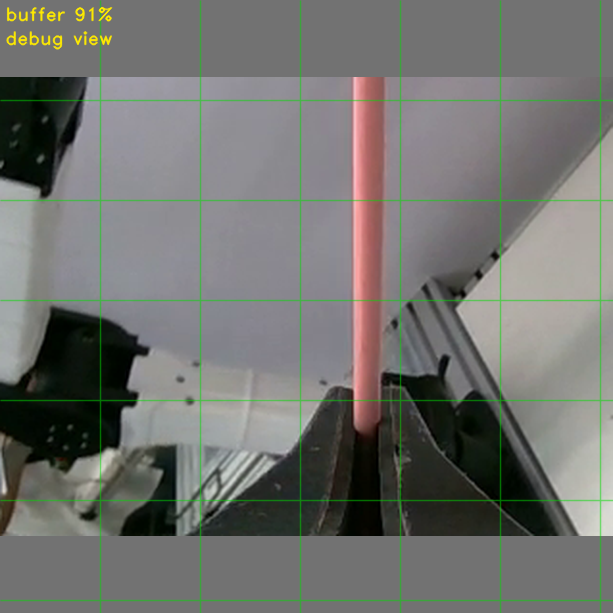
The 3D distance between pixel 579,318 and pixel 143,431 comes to 40 cm.
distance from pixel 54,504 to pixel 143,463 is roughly 18 cm
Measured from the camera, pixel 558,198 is 78 cm away.
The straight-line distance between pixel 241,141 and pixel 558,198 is 34 cm.
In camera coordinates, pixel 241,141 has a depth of 79 cm.
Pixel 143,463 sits 151 cm from the camera.
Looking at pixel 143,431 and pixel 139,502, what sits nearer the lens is pixel 143,431.
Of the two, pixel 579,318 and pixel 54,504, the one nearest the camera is pixel 579,318.
